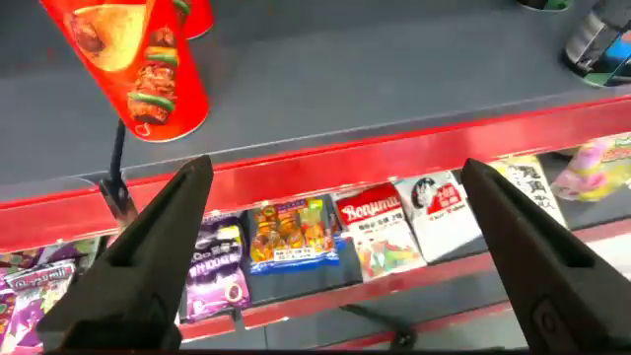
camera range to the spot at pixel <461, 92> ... 26.9 centimetres.
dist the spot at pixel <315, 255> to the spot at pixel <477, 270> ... 33.2 centimetres.
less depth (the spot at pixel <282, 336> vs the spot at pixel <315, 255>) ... The spot at pixel <315, 255>.
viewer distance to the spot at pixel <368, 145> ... 24.6 centimetres.
